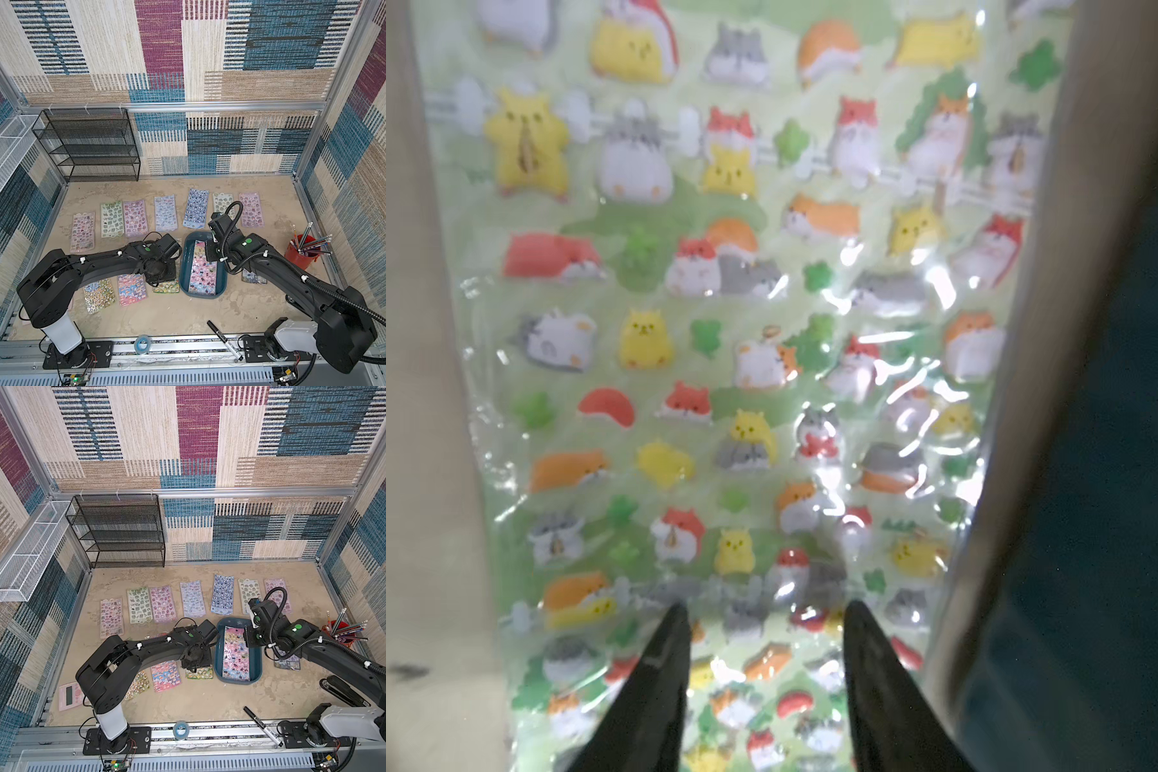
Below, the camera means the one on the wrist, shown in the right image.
Right now, the green hamster sheet at column 742, row 334 is 6.0 cm from the gripper tips.
